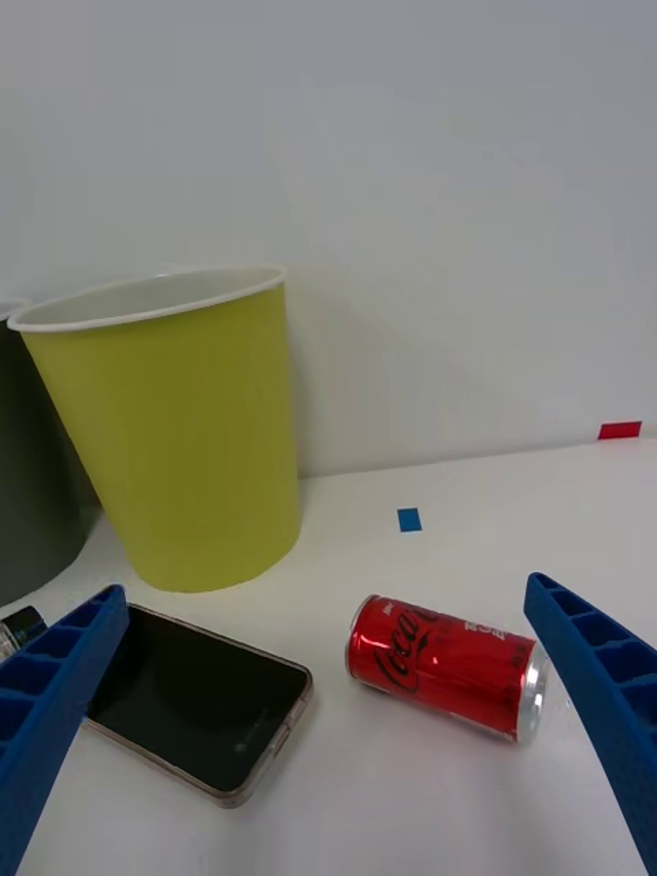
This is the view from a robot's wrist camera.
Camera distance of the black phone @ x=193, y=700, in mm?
295 mm

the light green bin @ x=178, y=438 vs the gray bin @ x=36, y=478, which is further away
The gray bin

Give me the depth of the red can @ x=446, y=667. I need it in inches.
11.3 in

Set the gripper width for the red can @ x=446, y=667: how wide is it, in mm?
51 mm

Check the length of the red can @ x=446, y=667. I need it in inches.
4.2 in

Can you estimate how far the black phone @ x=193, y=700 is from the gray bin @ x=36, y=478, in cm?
25.7 cm

